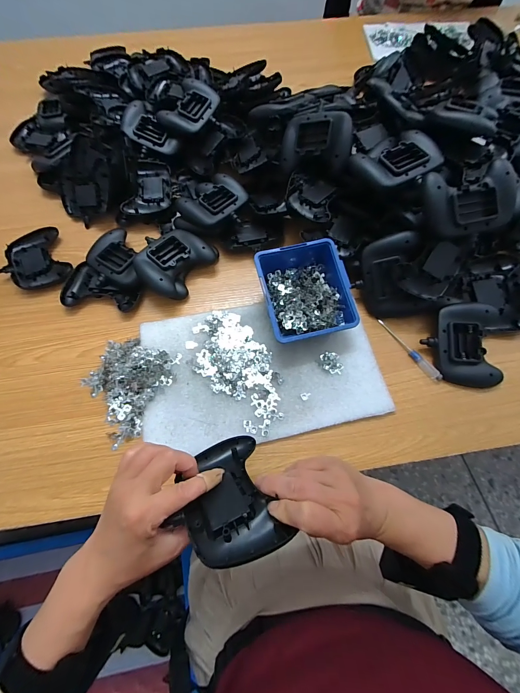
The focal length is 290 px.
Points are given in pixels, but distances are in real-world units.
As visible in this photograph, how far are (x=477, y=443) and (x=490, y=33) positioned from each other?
91.1 centimetres

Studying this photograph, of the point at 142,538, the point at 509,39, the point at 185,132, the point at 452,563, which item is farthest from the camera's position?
the point at 509,39

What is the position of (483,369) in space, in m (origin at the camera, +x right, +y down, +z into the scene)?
(0.312, 0.032, 0.413)

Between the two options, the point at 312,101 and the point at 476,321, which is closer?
the point at 476,321

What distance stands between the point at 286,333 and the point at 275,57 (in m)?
0.915

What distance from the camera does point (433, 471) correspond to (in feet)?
3.341

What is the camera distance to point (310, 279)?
444 millimetres

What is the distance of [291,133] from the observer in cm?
48.5

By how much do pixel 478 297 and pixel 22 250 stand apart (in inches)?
29.92

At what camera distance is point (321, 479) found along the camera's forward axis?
0.250 meters

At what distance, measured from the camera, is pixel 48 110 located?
2.082 feet

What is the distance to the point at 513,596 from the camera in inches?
9.72

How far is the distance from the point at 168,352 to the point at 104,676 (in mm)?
983

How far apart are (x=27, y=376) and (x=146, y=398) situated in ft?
0.621

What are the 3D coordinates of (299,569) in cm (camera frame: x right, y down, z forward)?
(4.7, 26.6, 34.8)

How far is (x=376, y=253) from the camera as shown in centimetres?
43.8

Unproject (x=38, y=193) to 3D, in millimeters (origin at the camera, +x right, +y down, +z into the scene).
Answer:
(-434, -300, 563)

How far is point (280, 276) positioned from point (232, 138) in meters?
0.317

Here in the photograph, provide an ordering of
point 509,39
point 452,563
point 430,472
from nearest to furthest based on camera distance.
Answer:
point 452,563
point 509,39
point 430,472

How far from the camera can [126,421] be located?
0.388m

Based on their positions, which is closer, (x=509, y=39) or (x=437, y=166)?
(x=437, y=166)

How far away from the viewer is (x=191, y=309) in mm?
466

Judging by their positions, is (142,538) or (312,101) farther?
(312,101)
